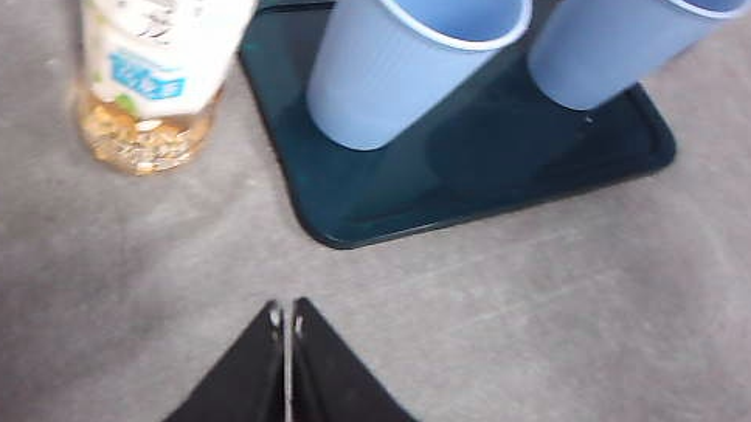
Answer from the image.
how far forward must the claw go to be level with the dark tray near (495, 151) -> 29.4 cm
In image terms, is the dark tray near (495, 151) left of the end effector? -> No
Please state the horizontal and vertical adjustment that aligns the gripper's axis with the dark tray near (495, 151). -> 12.4 cm to the right, 7.7 cm down
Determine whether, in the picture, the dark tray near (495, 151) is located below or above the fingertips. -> Above
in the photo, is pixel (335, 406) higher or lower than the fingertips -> Lower
